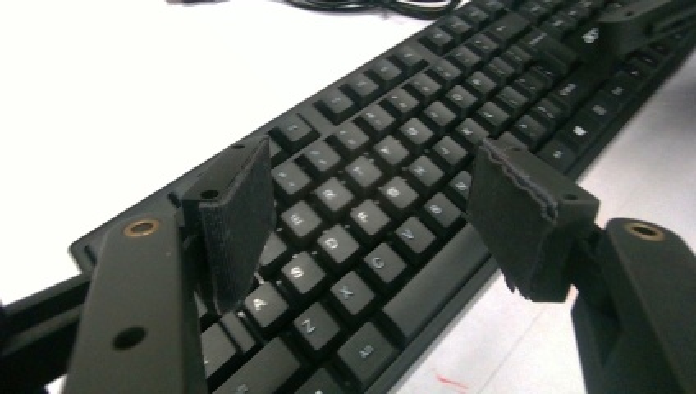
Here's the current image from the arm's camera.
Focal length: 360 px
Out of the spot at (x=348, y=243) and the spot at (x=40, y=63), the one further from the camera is the spot at (x=40, y=63).
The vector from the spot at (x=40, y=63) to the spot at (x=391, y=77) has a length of 21.3 centimetres.
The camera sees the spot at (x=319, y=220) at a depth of 15.6 centimetres.
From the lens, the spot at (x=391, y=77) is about 19.9 centimetres away.
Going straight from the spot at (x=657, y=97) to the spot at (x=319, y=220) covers 25.0 centimetres.
